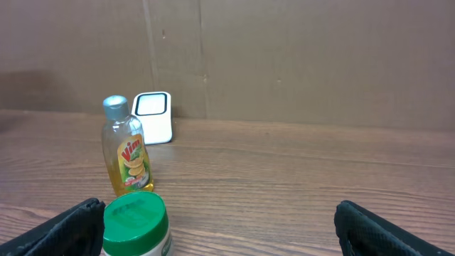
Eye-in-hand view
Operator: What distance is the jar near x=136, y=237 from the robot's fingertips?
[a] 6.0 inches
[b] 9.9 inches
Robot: a
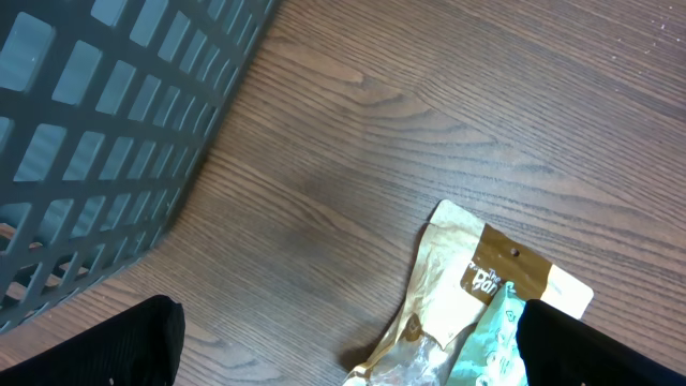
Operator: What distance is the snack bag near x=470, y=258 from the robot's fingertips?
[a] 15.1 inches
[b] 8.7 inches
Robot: b
